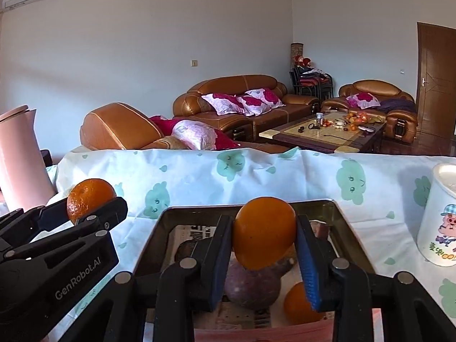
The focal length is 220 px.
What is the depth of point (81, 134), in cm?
146.7
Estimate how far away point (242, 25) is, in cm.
310.4
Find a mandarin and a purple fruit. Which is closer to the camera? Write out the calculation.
Mandarin: at (264, 227), depth: about 10.5 cm
Purple fruit: at (254, 290), depth: about 14.7 cm
Compare the depths: 10.5 < 14.7
Closer to the camera: mandarin
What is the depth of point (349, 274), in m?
0.067
